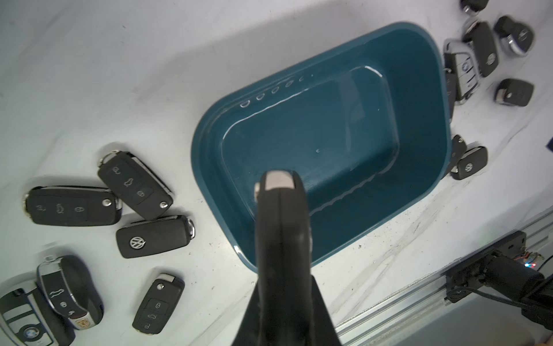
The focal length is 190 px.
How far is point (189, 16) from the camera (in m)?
0.173
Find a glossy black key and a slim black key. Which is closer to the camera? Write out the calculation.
Glossy black key: pixel (160, 300), depth ≈ 20.9 cm
Slim black key: pixel (54, 206), depth ≈ 16.6 cm
Compare the depths: 16.6 < 20.9
Closer: slim black key
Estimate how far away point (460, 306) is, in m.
0.400
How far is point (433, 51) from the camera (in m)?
0.176
